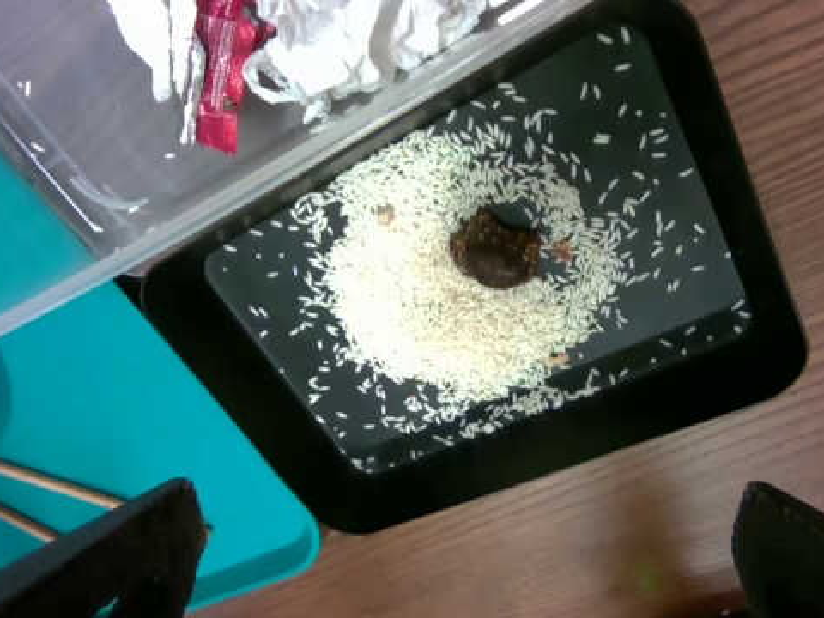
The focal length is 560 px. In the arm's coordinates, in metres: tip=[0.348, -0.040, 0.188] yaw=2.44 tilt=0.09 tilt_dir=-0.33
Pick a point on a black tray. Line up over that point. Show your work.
Black tray: at (689, 388)
Where the gripper would land: (501, 202)
Gap right in the image ≈ 0.100 m
Gap up in the image ≈ -0.091 m
Image right, in the arm's axes = (cos(yaw), sin(yaw)) = (cos(2.44), sin(2.44)) = (-0.764, 0.645)
Image up, in the arm's axes = (-sin(yaw), cos(yaw)) = (-0.645, -0.764)
Move = gap right * image right + gap up * image up = 0.100 * (-0.764, 0.645) + (-0.091) * (-0.645, -0.764) = (-0.018, 0.134) m
Target = tip + move = (0.348, -0.040) + (-0.018, 0.134) = (0.330, 0.094) m
Distance to move = sqrt((-0.018)^2 + 0.134^2) = 0.135 m
Lined up before moving (within 0.02 m)? 0.135 >= 0.02, so no
